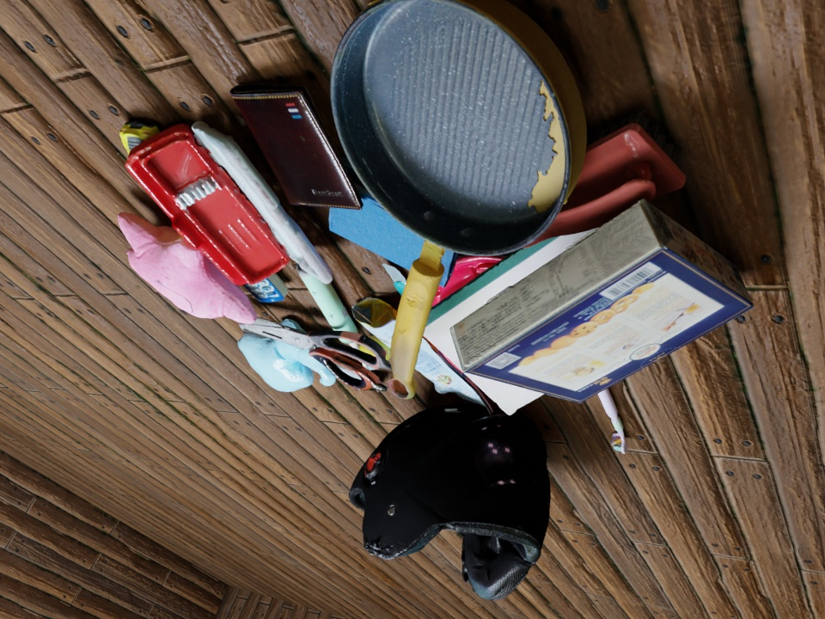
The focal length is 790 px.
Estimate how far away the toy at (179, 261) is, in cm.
94.0
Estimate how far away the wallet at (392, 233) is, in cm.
73.7
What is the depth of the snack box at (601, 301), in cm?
62.8
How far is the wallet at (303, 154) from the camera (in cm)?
68.6
